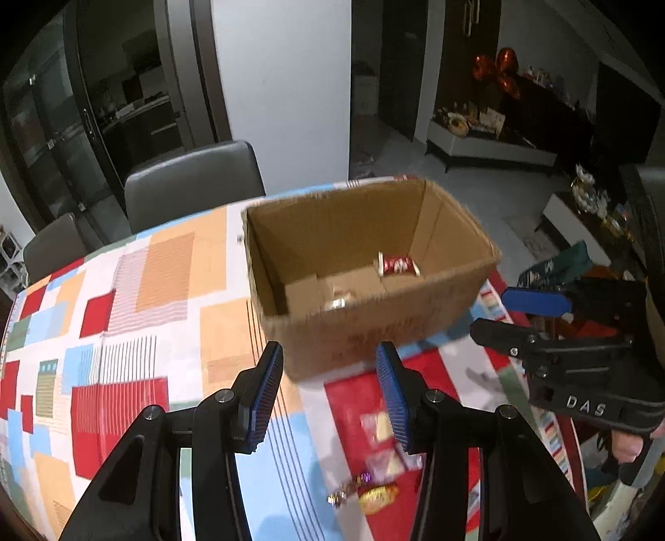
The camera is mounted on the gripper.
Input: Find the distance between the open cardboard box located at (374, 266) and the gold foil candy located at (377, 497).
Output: 0.320 meters
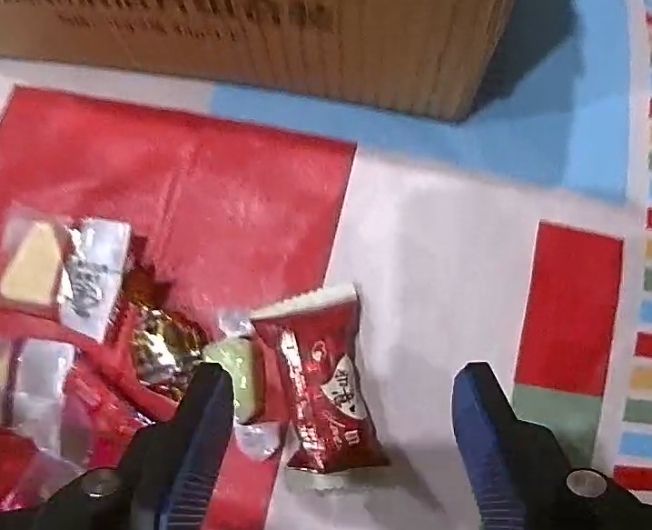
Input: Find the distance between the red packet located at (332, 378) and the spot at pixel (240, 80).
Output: 0.114 meters
